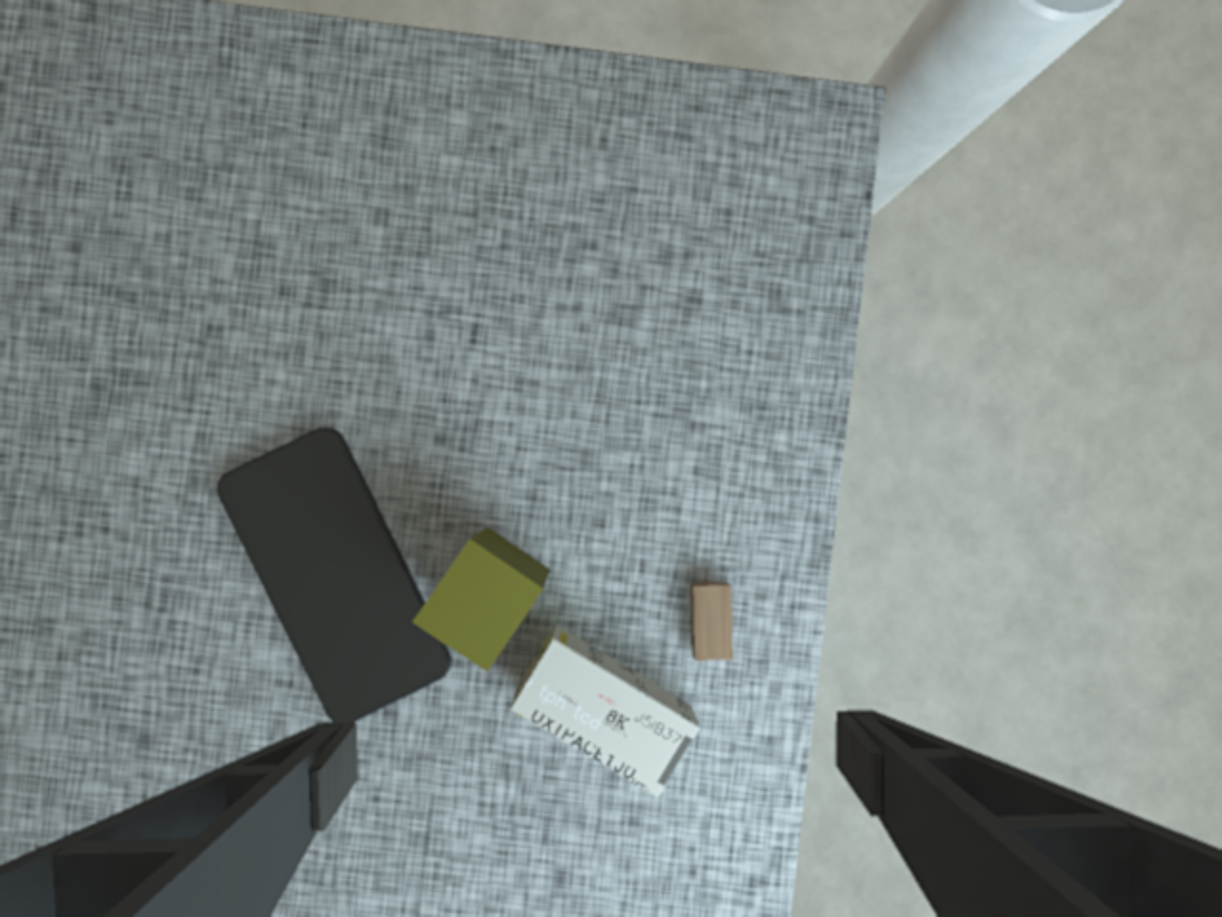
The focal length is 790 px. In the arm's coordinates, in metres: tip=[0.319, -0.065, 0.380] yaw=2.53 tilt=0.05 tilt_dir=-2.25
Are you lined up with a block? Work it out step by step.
Block: pixel (484, 597)
Going straight down, the gripper lands at: (592, 526)
Offset right in the image ≈ -0.054 m
Offset up in the image ≈ -0.028 m
Image right, in the arm's axes = (cos(yaw), sin(yaw)) = (cos(2.53), sin(2.53)) = (-0.819, 0.574)
Image up, in the arm's axes = (-sin(yaw), cos(yaw)) = (-0.574, -0.819)
Move = offset right · image right + offset up · image up = -0.054 · (-0.819, 0.574) + (-0.028) · (-0.574, -0.819) = (0.060, -0.008) m
Goal = tip + move = (0.319, -0.065) + (0.060, -0.008) = (0.379, -0.073) m
Distance to move = √(0.060² + (-0.008)²) = 0.061 m
Lined up (within 0.02 m)? 0.061 ≥ 0.02, so no
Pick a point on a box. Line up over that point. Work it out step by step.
Box: pixel (606, 711)
Going straight down, the gripper lands at: (592, 526)
Offset right in the image ≈ 0.006 m
Offset up in the image ≈ -0.095 m
Image right, in the arm's axes = (cos(yaw), sin(yaw)) = (cos(2.53), sin(2.53)) = (-0.819, 0.574)
Image up, in the arm's axes = (-sin(yaw), cos(yaw)) = (-0.574, -0.819)
Move = offset right · image right + offset up · image up = 0.006 · (-0.819, 0.574) + (-0.095) · (-0.574, -0.819) = (0.050, 0.081) m
Goal = tip + move = (0.319, -0.065) + (0.050, 0.081) = (0.369, 0.016) m
Distance to move = √(0.050² + 0.081²) = 0.095 m
Lined up to begin with (within 0.02 m)? 0.095 ≥ 0.02, so no
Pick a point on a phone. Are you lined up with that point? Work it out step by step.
Phone: pixel (333, 574)
Going straight down, the gripper lands at: (592, 526)
Offset right in the image ≈ -0.146 m
Offset up in the image ≈ -0.023 m
Image right, in the arm's axes = (cos(yaw), sin(yaw)) = (cos(2.53), sin(2.53)) = (-0.819, 0.574)
Image up, in the arm's axes = (-sin(yaw), cos(yaw)) = (-0.574, -0.819)
Move = offset right · image right + offset up · image up = -0.146 · (-0.819, 0.574) + (-0.023) · (-0.574, -0.819) = (0.133, -0.065) m
Goal = tip + move = (0.319, -0.065) + (0.133, -0.065) = (0.452, -0.130) m
Distance to move = √(0.133² + (-0.065)²) = 0.148 m
Lined up (within 0.02 m)? 0.148 ≥ 0.02, so no
